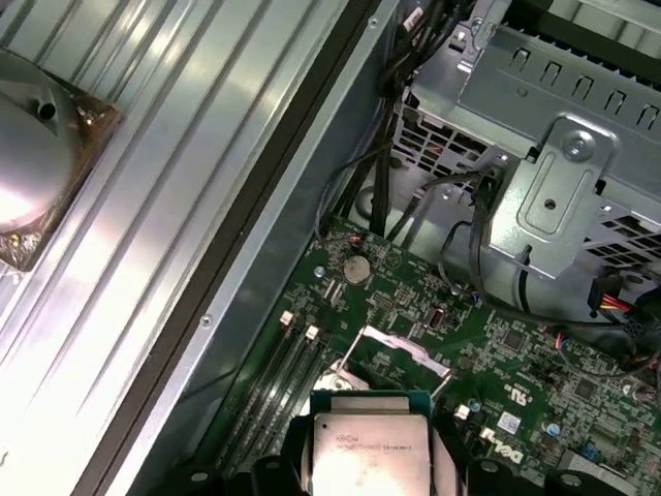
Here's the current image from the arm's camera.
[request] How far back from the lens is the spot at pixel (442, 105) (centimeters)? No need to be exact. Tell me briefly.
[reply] The estimated depth of the spot at pixel (442, 105) from the camera is 23 cm.
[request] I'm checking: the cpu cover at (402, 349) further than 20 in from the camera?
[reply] Nope
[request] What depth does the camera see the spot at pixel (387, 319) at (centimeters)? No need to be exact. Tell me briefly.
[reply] In camera coordinates, the spot at pixel (387, 319) has a depth of 30 cm.
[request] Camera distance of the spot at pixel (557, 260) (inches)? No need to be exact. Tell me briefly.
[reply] The spot at pixel (557, 260) appears at a camera distance of 9 in.
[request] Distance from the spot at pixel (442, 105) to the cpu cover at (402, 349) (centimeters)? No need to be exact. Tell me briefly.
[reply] Between the cpu cover at (402, 349) and the spot at pixel (442, 105), the distance is 17 cm.
